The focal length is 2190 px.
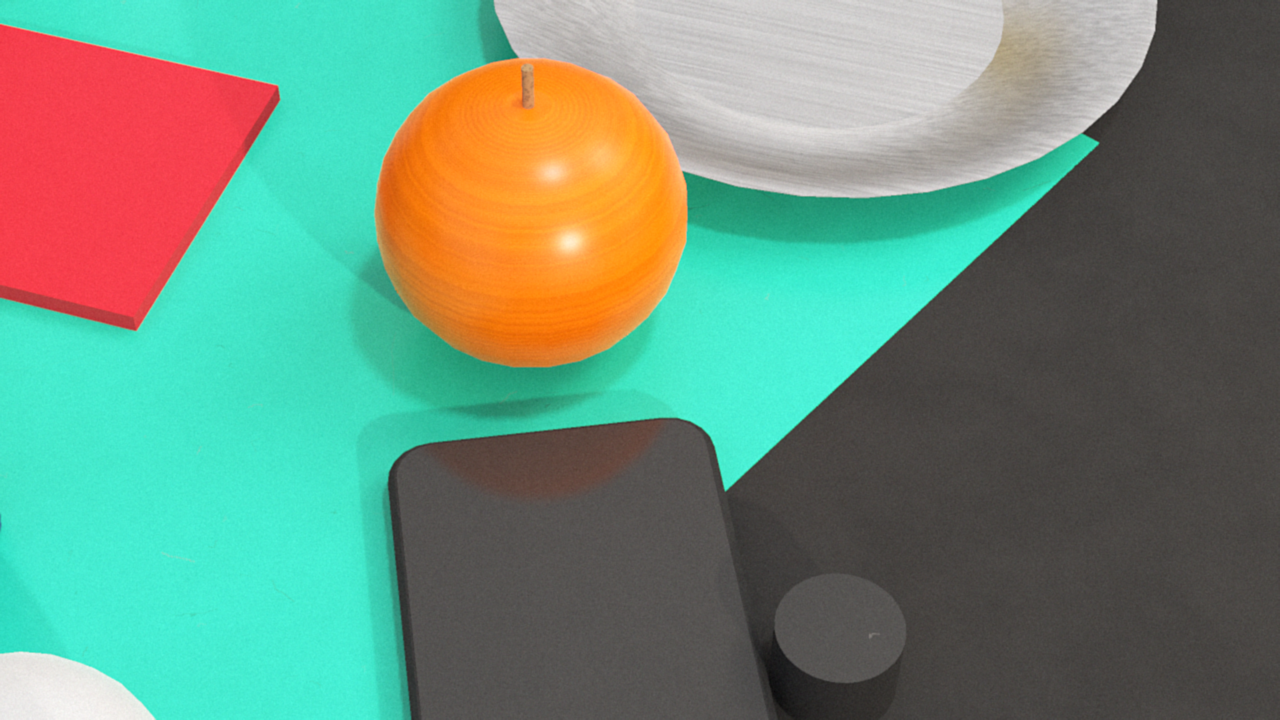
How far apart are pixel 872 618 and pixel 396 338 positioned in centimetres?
13.3

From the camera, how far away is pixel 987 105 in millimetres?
532

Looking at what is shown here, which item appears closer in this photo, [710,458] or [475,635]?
[475,635]

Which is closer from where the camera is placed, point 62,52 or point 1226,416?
point 1226,416

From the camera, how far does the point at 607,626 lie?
43.0 cm

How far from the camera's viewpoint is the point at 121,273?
1.628ft

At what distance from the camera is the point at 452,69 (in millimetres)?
552

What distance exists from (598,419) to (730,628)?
0.066 meters

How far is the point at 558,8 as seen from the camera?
549 mm

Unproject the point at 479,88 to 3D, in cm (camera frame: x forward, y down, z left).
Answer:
(45.6, -5.6, 3.3)

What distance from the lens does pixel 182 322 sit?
19.41 inches

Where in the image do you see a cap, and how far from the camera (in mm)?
(836, 649), 416 mm

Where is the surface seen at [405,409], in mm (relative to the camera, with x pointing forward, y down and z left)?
(477, 11, 51)

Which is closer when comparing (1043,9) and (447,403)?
(447,403)

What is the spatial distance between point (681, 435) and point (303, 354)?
89 mm

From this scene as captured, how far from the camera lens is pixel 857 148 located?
1.703 ft

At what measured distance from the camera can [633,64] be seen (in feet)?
1.777

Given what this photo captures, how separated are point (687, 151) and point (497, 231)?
83mm
